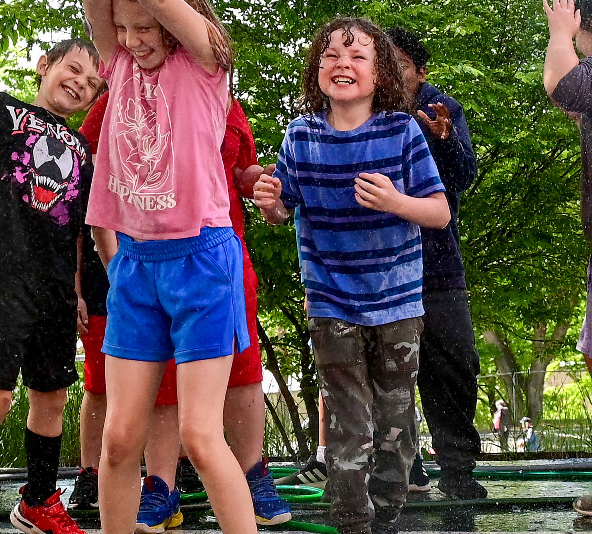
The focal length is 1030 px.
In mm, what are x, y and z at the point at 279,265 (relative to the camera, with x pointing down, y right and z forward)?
(-15, -176, 10704)

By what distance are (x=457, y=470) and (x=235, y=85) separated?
6720 mm

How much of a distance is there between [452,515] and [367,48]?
2229 millimetres

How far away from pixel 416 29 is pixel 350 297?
7.90m

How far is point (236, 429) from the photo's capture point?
14.3ft

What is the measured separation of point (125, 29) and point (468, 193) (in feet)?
32.5

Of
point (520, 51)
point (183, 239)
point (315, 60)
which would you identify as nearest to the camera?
point (183, 239)

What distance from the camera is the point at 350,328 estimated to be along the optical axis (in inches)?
137

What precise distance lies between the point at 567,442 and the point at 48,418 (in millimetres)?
6451

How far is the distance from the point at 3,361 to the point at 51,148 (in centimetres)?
86

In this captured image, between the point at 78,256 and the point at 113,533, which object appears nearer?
the point at 113,533

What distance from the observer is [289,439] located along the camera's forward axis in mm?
14449

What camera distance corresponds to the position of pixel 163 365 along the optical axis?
302cm

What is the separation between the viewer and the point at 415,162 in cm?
357

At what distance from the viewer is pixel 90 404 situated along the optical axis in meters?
4.83

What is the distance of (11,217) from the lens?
3.86 metres

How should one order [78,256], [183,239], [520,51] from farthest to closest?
1. [520,51]
2. [78,256]
3. [183,239]

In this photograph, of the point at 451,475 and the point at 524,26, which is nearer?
the point at 451,475

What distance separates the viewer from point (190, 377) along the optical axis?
2.88 metres

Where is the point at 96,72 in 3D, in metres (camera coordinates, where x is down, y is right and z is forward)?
(-0.79, -0.81, 4.13)

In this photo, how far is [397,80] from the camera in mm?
3644

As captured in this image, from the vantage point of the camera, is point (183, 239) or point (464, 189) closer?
point (183, 239)

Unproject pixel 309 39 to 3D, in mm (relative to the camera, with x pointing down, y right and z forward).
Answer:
(-2341, 136, 10589)
